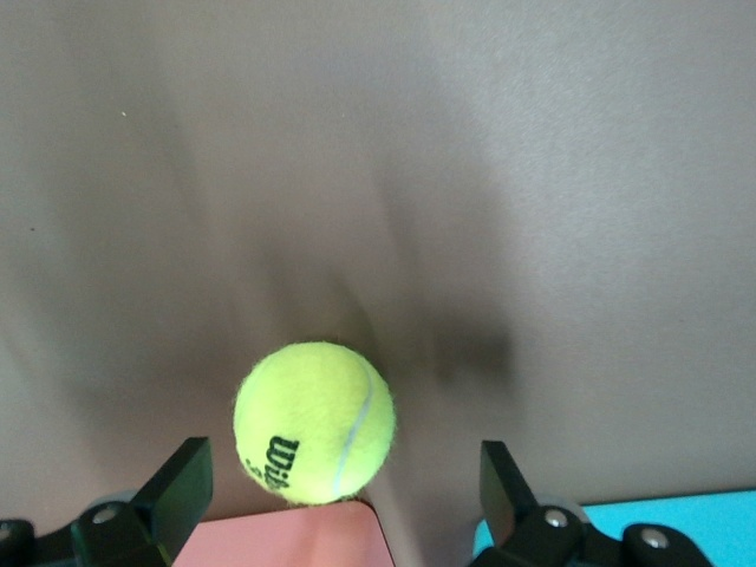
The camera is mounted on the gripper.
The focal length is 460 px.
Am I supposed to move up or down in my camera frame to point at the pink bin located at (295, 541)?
down
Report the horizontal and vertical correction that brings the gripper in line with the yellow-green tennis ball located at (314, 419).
left 0.5 in and up 0.4 in
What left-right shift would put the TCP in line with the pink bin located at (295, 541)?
left 1.1 in
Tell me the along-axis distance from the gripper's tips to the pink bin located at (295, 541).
1.7 in
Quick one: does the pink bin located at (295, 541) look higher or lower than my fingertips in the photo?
lower
